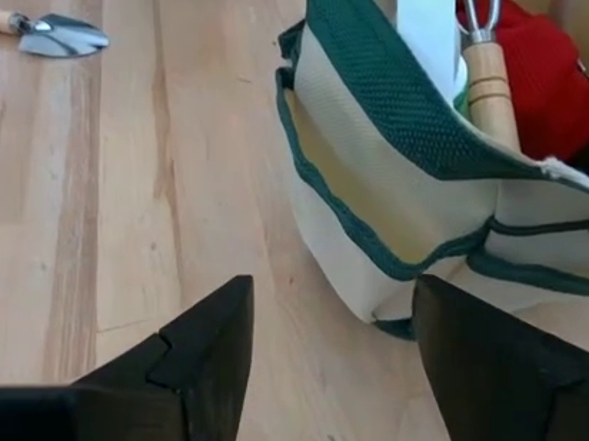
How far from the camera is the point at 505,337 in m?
0.07

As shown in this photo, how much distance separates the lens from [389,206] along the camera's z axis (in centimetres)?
13.7

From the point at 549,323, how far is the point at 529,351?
0.18 meters

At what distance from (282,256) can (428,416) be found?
4.12 inches

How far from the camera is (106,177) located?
0.29 meters

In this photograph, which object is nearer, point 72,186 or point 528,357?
point 528,357

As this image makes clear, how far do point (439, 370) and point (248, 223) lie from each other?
18.3cm

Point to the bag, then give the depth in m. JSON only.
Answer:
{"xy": [442, 199], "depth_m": 0.124}

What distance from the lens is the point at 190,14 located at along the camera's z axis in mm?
370

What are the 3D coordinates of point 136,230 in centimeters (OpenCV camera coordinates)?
(-9.2, 0.6, 26.7)

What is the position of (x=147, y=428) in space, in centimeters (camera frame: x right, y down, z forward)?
(-1.5, 2.2, 4.8)

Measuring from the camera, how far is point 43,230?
27.2 centimetres

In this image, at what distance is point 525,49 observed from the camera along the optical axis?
19.6cm

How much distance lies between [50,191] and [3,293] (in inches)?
2.70

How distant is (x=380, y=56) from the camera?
4.63 inches

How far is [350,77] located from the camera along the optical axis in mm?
132

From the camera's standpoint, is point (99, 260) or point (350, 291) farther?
point (99, 260)

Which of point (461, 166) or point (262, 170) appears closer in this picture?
point (461, 166)
